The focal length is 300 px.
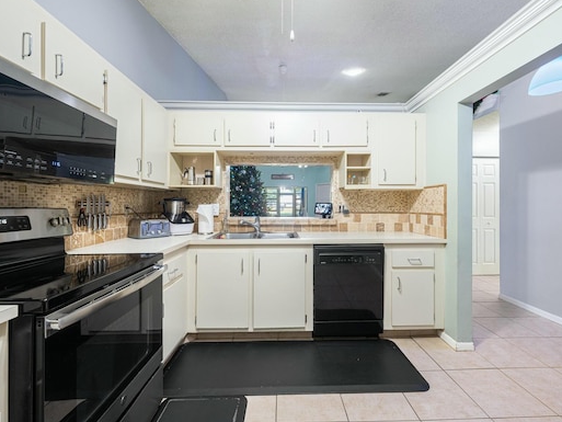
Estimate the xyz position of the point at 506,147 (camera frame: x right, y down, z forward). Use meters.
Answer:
(2.85, -0.80, 3.77)

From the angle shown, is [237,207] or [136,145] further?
[237,207]

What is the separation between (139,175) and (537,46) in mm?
2667

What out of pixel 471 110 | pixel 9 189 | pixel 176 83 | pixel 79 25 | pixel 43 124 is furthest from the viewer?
pixel 176 83

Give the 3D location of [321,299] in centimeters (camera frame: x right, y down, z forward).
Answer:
(35, 76, 254)

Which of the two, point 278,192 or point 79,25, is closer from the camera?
point 79,25

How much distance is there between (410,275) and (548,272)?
71.4 inches

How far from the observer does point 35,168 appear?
1202mm

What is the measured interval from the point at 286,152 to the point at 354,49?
1248 mm

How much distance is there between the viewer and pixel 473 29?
9.09ft

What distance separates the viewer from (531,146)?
339 cm

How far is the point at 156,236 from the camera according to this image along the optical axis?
2.55 m

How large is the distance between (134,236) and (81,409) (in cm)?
161

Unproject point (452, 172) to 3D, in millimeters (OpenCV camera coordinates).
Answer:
(1447, -320, 2513)

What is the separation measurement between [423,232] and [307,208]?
3.96 ft

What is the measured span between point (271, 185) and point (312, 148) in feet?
2.14

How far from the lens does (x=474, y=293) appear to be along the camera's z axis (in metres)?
4.10

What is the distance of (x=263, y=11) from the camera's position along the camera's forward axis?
2.51 m

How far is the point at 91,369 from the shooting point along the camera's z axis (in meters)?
1.11

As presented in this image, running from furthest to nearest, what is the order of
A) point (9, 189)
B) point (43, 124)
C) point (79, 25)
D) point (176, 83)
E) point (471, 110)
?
1. point (176, 83)
2. point (471, 110)
3. point (79, 25)
4. point (9, 189)
5. point (43, 124)

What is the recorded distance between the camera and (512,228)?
3.69 metres

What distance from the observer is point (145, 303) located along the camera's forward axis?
5.06 feet
